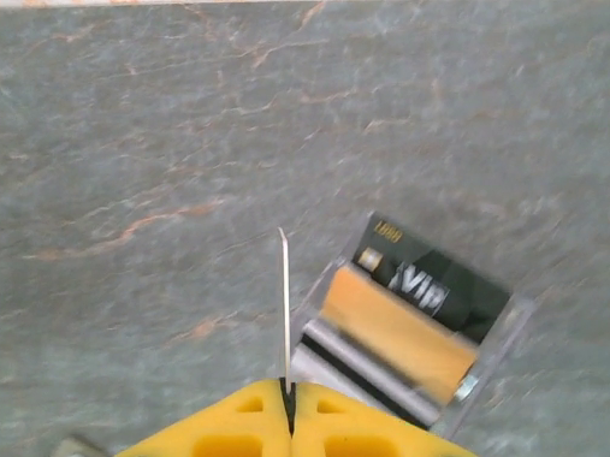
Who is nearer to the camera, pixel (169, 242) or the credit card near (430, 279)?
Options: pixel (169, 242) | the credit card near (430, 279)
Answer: the credit card near (430, 279)
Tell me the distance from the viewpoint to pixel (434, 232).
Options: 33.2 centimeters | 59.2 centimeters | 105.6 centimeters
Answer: 33.2 centimeters
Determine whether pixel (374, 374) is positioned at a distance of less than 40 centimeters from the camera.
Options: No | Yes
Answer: Yes
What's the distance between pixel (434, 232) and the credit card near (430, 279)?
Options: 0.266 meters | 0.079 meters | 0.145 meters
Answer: 0.079 meters
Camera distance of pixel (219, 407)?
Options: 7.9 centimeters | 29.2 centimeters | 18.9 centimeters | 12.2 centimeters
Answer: 7.9 centimeters
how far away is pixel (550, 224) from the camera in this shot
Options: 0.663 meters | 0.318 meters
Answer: 0.318 meters
